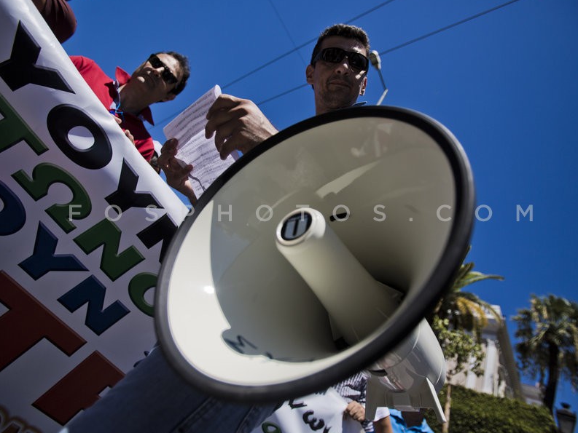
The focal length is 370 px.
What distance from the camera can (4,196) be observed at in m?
1.29

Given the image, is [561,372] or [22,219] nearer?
[22,219]

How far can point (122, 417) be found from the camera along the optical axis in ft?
2.95

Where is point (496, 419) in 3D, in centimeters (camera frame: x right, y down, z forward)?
(407, 398, 707)

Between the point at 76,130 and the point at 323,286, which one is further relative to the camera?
the point at 76,130

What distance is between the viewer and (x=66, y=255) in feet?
4.50

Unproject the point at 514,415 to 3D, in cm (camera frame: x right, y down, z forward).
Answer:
(502, 441, 799)

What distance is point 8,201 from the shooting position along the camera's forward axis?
4.24ft

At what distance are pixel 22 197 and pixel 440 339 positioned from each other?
8.20 m

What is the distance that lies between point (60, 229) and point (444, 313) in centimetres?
1195

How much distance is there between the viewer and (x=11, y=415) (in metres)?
1.27

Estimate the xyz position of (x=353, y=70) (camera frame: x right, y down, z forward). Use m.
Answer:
(0.28, -0.62, 1.53)

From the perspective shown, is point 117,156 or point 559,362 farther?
point 559,362

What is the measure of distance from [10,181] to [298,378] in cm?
127

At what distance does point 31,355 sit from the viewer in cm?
131

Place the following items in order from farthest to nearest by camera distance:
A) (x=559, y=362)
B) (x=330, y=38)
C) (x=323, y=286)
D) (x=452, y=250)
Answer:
(x=559, y=362), (x=330, y=38), (x=323, y=286), (x=452, y=250)

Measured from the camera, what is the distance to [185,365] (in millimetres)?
639

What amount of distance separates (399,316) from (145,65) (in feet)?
6.67

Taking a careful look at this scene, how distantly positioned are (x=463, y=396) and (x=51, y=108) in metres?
10.4

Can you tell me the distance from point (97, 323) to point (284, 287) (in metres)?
0.85

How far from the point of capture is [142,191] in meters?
1.54

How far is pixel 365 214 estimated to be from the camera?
97 cm

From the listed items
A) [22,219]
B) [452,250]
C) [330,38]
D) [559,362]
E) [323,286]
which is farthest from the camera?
[559,362]
